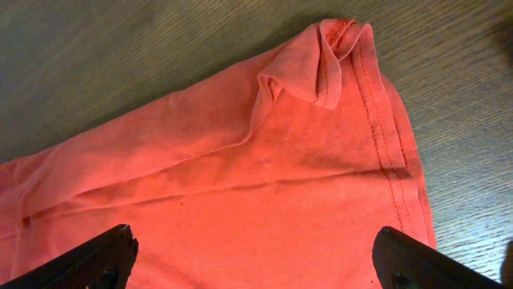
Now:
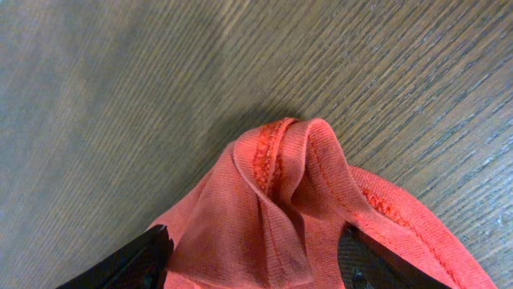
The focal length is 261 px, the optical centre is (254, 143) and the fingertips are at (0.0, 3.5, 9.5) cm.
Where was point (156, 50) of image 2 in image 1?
out of view
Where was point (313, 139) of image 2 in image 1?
[361, 36]
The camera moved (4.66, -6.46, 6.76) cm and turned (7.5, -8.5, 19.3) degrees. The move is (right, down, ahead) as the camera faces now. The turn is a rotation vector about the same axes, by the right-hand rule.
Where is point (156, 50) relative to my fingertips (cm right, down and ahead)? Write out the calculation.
Same point in image 1: out of view, so can't triangulate
Depth by eye ~ 12.6 cm
Right of the camera = (x - centre x) * depth / focal length = (156 - 254) * 12.6 / 261 = -4.7 cm
Down from the camera = (y - centre y) * depth / focal length = (50 - 143) * 12.6 / 261 = -4.5 cm
From the fingertips = (right, down, depth) - fingertips = (-4.7, -4.5, 12.6) - (0.0, 3.5, 9.5) = (-4.7, -8.0, 3.1) cm
Would the fingertips close on that exact spot? no
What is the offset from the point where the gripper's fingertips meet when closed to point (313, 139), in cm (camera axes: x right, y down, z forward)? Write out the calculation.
Same point in image 1: (361, 36)
Lens distortion: small
With the camera's turn undone = (361, 36) rotated by (-7.5, 8.5, -19.3) degrees = (364, 33)
Parallax in y = 33 - 139 = -106 px
Pixels from centre = 33 - 143 = -110 px
Depth = (focal length * move down - pixels from centre * move ahead) / parallax = (261 * (-6.46) - (-110) * 6.76) / (-106) = (-1686.06 - (-743.6)) / (-106) = -942.46 / (-106) = 8.9 cm
Right of the camera = (x - centre x) * depth / focal length = (313 - 254) * 8.9 / 261 = 2.0 cm
Down from the camera = (y - centre y) * depth / focal length = (139 - 143) * 8.9 / 261 = -0.1 cm
From the fingertips = (right, down, depth) - fingertips = (2.0, -0.1, 8.9) - (0.0, 3.5, 9.5) = (2.0, -3.6, -0.6) cm
Would the fingertips close on that exact spot? no
